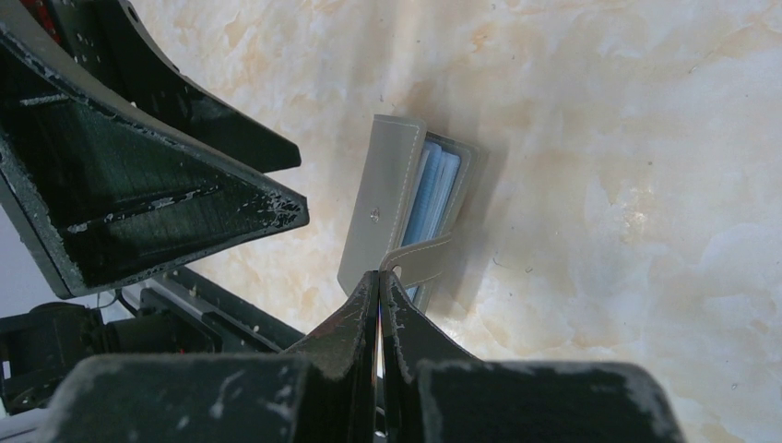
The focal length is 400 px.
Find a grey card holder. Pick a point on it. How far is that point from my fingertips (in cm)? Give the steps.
Where the fingertips would meet: pixel (380, 279), depth ≈ 14.9 cm
Grey card holder: pixel (389, 137), depth ≈ 19.3 cm
Ahead = object depth - fingertip depth = 19.3 - 14.9 = 4.4 cm
Right of the fingertips ≈ 0.3 cm
Down from the fingertips ≈ -6.2 cm
Total distance = √(ahead² + right² + down²) = √(4.4² + 0.3² + (-6.2)²) = 7.6 cm
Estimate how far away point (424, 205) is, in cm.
19.2
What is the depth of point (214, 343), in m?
0.386
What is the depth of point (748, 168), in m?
0.142
